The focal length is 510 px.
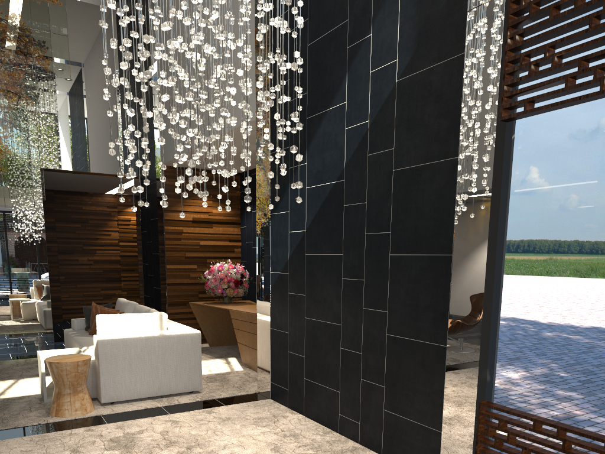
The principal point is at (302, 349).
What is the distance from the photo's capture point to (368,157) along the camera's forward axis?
363 cm

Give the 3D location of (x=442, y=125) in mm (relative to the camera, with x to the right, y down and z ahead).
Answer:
(834, -1335, 3041)

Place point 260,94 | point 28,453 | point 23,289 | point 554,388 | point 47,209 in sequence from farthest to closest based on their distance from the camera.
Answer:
point 47,209, point 23,289, point 28,453, point 260,94, point 554,388

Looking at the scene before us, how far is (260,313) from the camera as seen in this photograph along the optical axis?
531cm

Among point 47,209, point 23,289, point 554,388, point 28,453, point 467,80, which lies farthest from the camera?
point 47,209

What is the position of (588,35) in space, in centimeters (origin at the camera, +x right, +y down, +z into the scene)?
(124, -136, 221)

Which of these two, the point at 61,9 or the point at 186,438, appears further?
the point at 61,9

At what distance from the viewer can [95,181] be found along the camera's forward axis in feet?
31.0

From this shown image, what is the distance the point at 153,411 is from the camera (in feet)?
15.9

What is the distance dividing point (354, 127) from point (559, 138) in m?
1.67

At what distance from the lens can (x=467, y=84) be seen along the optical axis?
2.86 meters

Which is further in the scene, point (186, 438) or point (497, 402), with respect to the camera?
point (186, 438)

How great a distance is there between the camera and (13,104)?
22.9ft

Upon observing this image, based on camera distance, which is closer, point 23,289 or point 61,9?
point 61,9

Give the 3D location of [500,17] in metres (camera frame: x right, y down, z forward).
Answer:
(1.03, -1.73, 2.65)

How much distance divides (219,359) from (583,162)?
18.3 feet

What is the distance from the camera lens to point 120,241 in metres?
11.6

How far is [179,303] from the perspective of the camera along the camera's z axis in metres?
8.16

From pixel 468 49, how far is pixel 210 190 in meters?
5.91

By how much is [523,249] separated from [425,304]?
30.2 inches

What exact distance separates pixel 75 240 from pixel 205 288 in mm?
5092

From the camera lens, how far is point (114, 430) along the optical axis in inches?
168

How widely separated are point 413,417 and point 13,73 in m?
7.21
